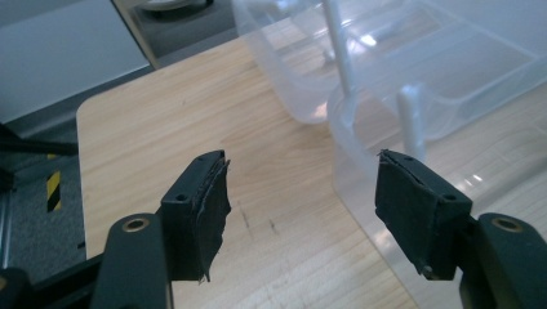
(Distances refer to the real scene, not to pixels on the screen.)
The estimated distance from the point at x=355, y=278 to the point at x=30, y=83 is 149.0 centimeters.
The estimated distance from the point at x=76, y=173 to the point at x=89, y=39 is 55.5 centimeters.
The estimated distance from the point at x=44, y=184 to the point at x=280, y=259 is 124.0 centimeters.
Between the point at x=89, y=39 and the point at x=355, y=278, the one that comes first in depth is the point at x=355, y=278.
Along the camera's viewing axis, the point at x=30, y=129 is 128.4 centimeters out.
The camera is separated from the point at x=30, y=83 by 116.2 centimeters.
